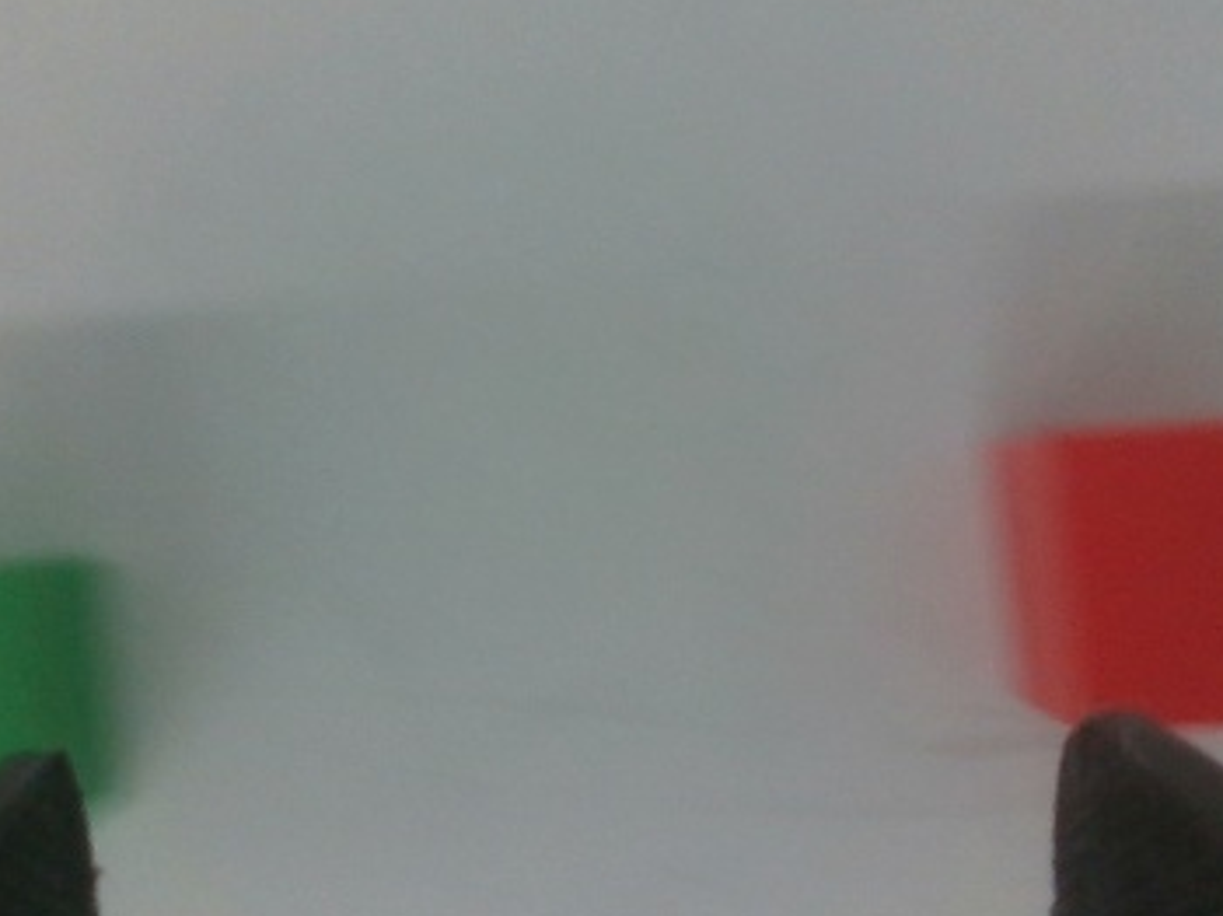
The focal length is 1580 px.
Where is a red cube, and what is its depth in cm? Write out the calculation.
Location: (1179, 522)
Edge pixels: (1176, 427), (1196, 720)
Apparent span = √((1196 - 1176)² + (720 - 427)²) = 294 px
Real span ≈ 4.4 cm
Depth = focal length × real span / apparent span = 1580 × 4.4 / 294 = 23.6 cm
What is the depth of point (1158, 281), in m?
0.305
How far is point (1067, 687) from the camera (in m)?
0.256
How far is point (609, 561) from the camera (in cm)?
31.2
